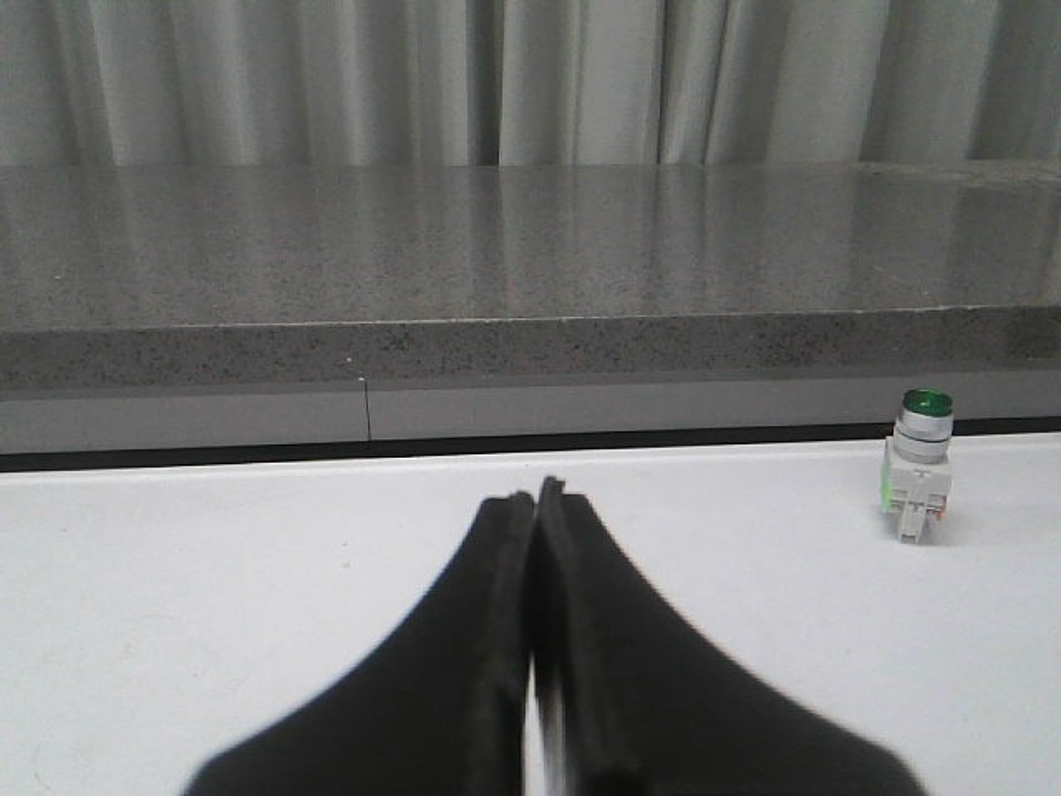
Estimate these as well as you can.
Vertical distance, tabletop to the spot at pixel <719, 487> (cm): 0.0
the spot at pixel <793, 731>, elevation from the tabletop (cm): 21.5
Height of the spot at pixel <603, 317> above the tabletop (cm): 9.6
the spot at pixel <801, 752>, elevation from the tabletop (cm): 21.6
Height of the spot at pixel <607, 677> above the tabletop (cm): 21.2
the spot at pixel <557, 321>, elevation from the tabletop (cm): 9.4
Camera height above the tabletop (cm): 26.5
